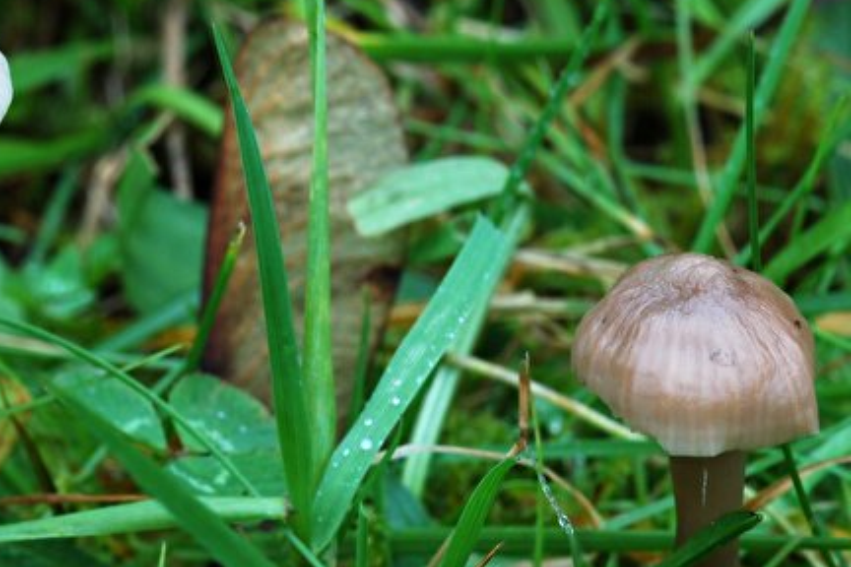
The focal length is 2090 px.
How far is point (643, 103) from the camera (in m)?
0.325
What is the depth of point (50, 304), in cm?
28.3
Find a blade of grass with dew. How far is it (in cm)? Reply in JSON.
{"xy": [274, 310], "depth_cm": 18.8}
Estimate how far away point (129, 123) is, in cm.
31.6
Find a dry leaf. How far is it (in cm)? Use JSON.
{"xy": [290, 189], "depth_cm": 25.3}
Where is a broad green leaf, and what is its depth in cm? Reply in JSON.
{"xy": [73, 526], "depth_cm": 20.2}
